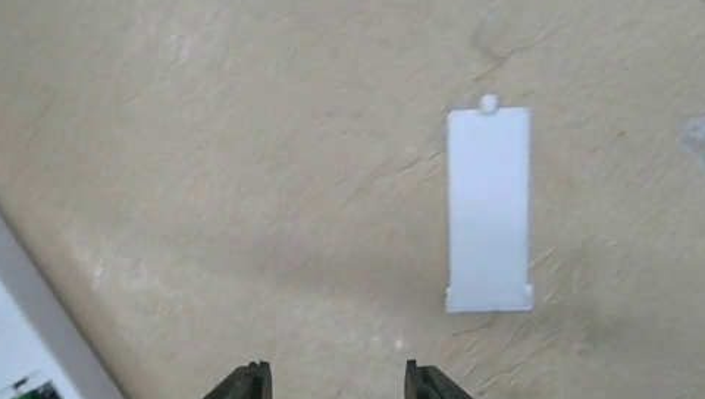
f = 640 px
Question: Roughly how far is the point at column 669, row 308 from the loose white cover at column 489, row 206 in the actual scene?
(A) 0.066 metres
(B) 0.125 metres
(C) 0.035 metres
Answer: A

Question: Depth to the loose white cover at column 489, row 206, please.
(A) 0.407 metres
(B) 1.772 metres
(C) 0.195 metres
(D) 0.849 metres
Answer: C

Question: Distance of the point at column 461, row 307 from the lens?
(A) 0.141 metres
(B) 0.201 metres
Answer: B

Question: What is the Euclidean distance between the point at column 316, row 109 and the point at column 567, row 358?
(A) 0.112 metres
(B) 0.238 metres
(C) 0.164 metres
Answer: A

